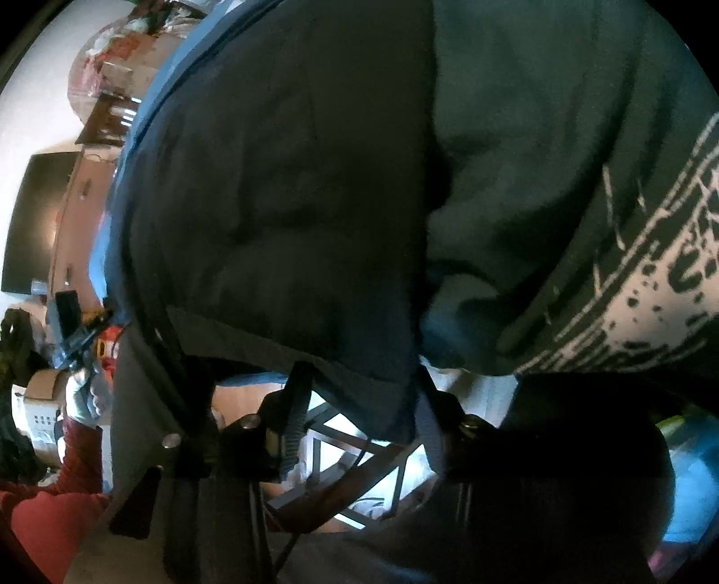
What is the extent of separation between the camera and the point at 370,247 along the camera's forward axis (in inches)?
4.00

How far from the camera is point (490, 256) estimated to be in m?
0.081

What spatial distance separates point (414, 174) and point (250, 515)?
0.109 m

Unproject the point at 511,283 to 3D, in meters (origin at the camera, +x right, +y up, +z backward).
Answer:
(0.050, 0.005, -0.082)

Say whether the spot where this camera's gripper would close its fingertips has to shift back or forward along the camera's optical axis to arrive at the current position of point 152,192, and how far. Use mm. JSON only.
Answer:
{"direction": "forward", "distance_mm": 46}

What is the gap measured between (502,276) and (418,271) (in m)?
0.029

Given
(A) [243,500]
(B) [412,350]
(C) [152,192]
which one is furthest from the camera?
(C) [152,192]

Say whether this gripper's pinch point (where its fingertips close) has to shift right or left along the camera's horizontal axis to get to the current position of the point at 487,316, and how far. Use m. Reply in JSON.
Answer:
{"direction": "right", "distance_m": 0.042}

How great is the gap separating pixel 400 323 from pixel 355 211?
4.5cm

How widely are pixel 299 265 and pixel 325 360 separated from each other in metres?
0.044

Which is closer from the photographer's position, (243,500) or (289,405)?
(243,500)

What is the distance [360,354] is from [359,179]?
70 millimetres

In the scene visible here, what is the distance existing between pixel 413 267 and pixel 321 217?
4.2 cm

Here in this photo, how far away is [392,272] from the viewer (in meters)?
0.100

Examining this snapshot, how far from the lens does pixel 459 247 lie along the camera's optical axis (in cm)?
8.4

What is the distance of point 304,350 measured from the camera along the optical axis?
0.127 m

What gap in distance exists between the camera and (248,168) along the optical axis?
4.49 inches

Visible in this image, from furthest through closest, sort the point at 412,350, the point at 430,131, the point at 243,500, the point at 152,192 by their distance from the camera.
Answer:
the point at 152,192 → the point at 412,350 → the point at 430,131 → the point at 243,500

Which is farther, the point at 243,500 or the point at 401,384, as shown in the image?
the point at 401,384

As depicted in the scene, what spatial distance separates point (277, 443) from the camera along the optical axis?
0.253ft

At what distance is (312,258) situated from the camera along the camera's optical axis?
0.374ft

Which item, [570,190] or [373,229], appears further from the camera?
[373,229]

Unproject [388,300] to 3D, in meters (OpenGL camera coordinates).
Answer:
(0.011, -0.001, -0.104)

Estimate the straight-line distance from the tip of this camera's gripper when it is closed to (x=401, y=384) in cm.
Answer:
2.5

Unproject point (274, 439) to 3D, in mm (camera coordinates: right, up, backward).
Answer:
(-27, -45, -78)

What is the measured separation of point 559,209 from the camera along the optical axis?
0.063m

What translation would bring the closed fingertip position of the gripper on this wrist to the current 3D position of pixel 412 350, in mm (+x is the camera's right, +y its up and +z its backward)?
(19, 17, 25)
